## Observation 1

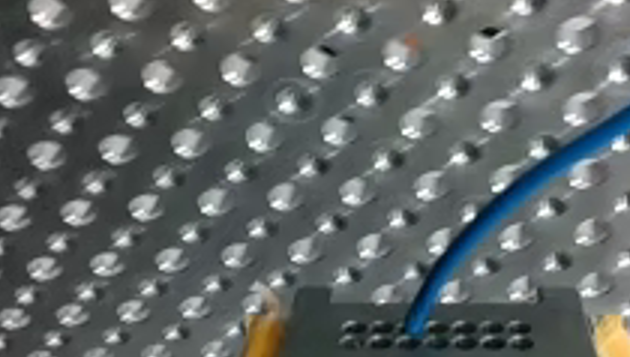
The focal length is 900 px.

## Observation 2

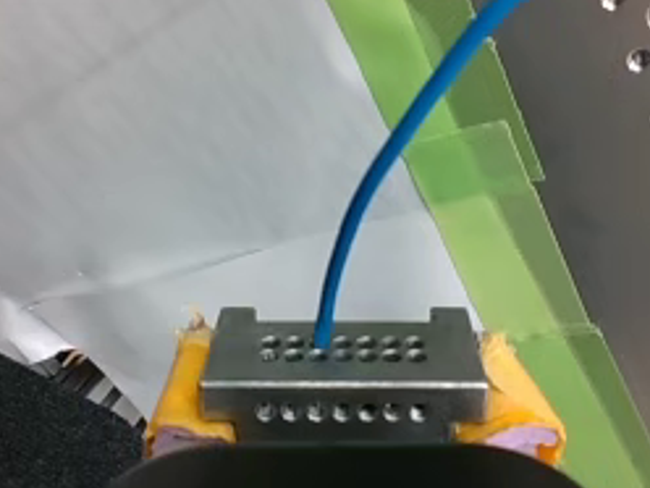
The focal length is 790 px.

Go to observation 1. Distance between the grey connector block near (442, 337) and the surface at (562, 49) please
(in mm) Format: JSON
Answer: {"answer_mm": 110}
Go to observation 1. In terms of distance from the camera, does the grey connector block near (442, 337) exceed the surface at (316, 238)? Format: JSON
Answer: {"answer": false}
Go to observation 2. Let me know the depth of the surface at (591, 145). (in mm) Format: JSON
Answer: {"answer_mm": 247}
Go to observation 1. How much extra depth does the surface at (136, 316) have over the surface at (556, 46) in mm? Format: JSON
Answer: {"answer_mm": 85}
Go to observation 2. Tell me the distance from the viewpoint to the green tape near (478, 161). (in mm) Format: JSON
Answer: {"answer_mm": 264}
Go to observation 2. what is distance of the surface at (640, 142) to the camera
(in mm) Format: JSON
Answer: {"answer_mm": 241}
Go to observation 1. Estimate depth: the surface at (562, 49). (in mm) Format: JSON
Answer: {"answer_mm": 202}
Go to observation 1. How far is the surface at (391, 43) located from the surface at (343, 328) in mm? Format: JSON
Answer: {"answer_mm": 107}
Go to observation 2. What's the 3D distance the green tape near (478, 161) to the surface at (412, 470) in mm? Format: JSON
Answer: {"answer_mm": 196}
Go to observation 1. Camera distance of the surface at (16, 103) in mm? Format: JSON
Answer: {"answer_mm": 240}
